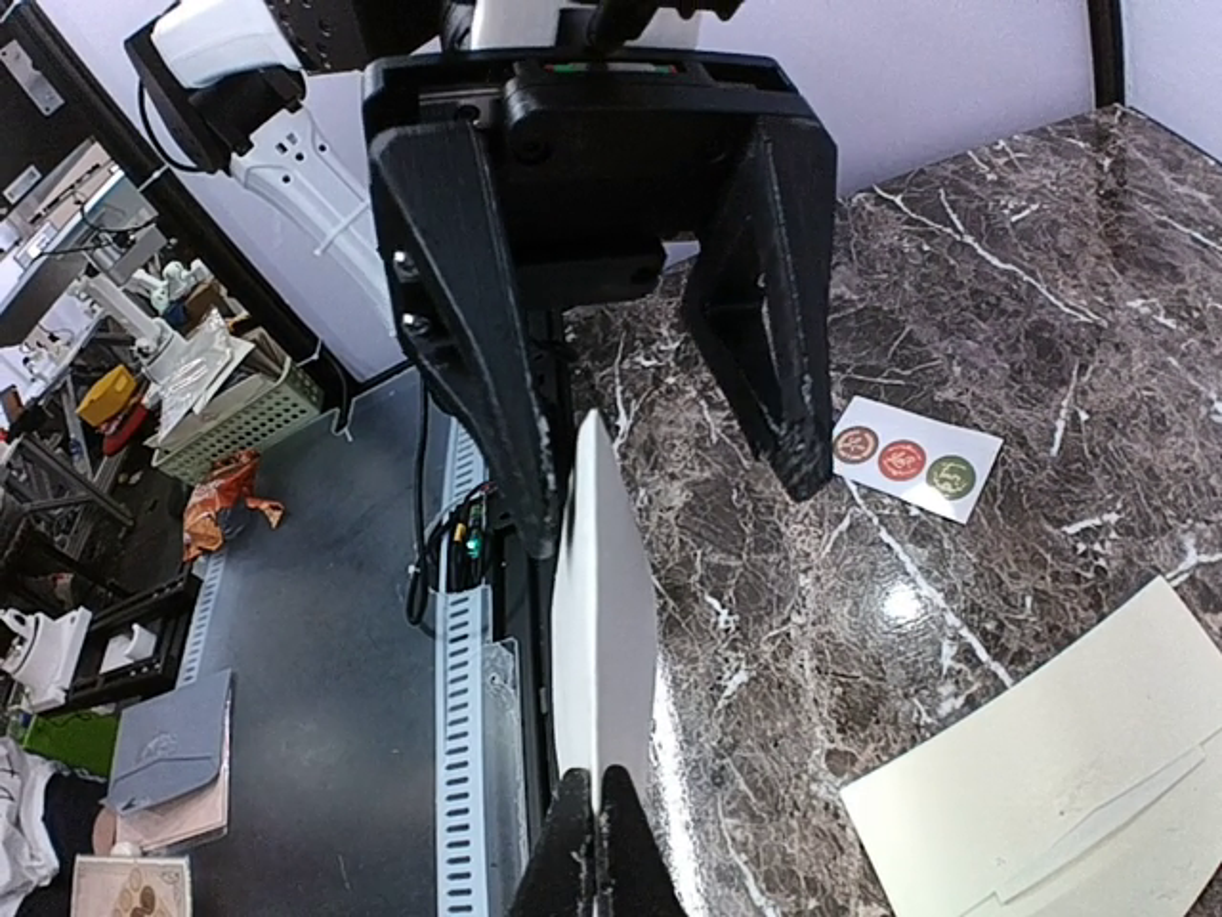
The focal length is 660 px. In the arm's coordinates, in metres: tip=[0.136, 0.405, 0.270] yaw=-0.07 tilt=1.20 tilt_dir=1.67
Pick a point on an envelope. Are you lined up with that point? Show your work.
Envelope: at (1072, 801)
Spot straight below the gripper: (804, 878)
Gap right in the image ~ 0.141 m
Gap up in the image ~ 0.006 m
Image right, in the arm's axes = (cos(yaw), sin(yaw)) = (cos(-0.07), sin(-0.07)) = (0.998, -0.070)
Image up, in the arm's axes = (-sin(yaw), cos(yaw)) = (0.070, 0.998)
Move = gap right * image right + gap up * image up = 0.141 * (0.998, -0.070) + 0.006 * (0.070, 0.998) = (0.141, -0.004) m
Goal = tip + move = (0.136, 0.405) + (0.141, -0.004) = (0.277, 0.401) m
Length of the move = sqrt(0.141**2 + (-0.004)**2) = 0.141 m
Lined up (within 0.02 m)? 0.141 >= 0.02, so no
